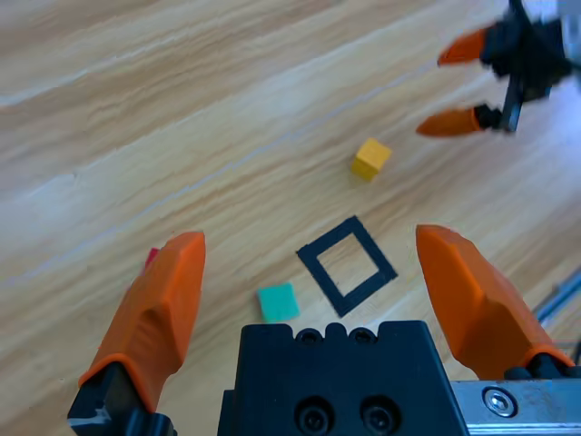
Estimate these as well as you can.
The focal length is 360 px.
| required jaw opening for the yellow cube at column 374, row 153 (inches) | 1.5 |
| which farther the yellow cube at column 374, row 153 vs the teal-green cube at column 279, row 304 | yellow cube |
